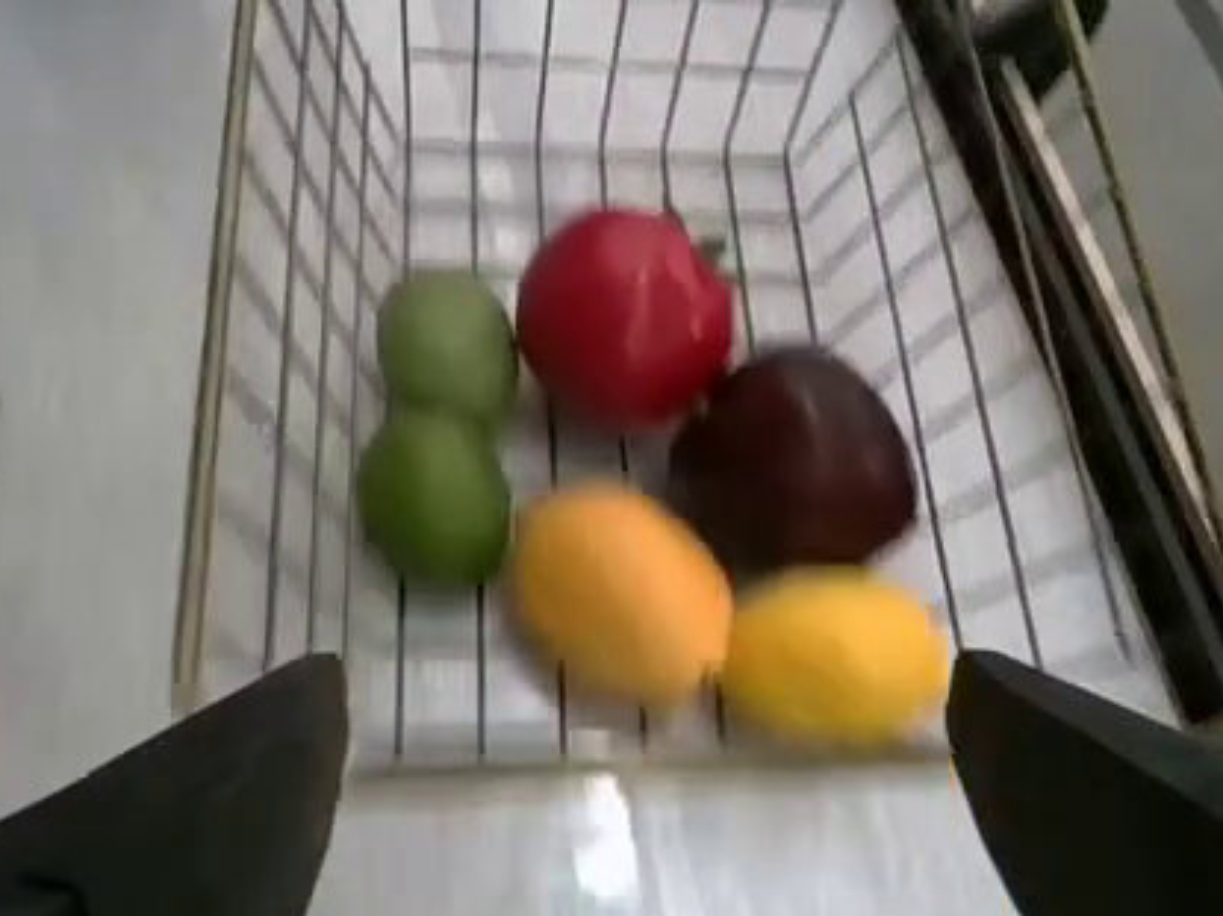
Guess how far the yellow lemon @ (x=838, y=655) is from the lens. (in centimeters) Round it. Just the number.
27

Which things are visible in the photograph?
Six rounded, fruit-like items, a wire basket, two dark gripper jaws and a pale surface are visible.

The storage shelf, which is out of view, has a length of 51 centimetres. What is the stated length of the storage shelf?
The stated length of the storage shelf is 51 centimetres.

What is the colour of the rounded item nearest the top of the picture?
It is red.

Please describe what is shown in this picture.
The picture shows a wire basket on a pale surface holding six rounded, fruit-like items in various colours, with two dark gripper jaws at the lower corners.

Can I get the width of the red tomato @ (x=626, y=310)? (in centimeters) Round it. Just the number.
7

